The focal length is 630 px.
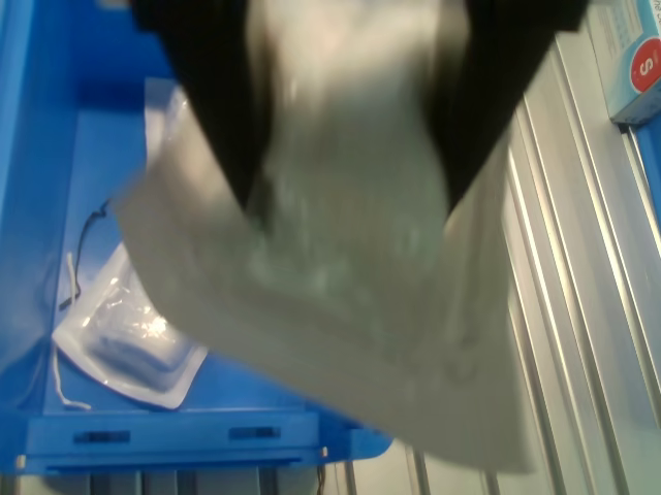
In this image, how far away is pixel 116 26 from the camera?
33.1 centimetres

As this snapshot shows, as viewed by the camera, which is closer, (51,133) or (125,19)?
(51,133)

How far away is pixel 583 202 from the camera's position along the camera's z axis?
17.10 inches

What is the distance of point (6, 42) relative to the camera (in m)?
0.24

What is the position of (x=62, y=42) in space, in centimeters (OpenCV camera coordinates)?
(-13.1, -9.7, 31.0)

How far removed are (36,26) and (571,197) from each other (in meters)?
0.34

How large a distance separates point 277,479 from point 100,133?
0.21 metres

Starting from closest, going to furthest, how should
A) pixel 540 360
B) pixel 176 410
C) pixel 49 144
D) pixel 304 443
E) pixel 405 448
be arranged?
pixel 304 443
pixel 49 144
pixel 176 410
pixel 405 448
pixel 540 360

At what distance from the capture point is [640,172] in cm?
45.4

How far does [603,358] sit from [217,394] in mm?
238

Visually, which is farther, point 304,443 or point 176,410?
point 176,410

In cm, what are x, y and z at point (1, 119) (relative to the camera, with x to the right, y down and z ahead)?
(-12.0, -4.5, 23.2)

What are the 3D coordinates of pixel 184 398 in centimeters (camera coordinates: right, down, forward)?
(-7.4, 8.0, 32.2)

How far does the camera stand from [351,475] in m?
0.33

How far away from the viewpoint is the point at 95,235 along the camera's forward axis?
1.117 feet

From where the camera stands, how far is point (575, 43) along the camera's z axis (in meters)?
0.49

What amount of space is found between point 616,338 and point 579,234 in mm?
71

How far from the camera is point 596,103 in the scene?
1.541 ft

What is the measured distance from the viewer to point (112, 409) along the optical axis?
0.31 meters

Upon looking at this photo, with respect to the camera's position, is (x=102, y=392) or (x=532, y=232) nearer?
(x=102, y=392)

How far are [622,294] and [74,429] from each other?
0.34 meters

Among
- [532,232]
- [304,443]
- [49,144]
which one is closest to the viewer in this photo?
[304,443]

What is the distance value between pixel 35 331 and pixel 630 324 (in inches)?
13.68
